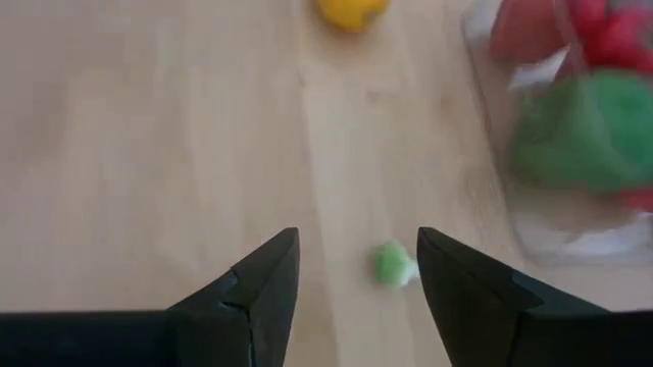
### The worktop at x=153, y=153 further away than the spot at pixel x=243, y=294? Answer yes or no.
yes

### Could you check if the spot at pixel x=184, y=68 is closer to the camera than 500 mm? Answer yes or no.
yes

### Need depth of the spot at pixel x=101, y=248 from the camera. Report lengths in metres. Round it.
The camera is 0.18 m from the spot at pixel x=101, y=248.

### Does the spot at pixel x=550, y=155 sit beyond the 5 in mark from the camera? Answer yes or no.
yes

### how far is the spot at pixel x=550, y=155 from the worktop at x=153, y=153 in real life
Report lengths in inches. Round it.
approx 10 in

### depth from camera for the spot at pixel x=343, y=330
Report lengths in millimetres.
That's 197 mm.

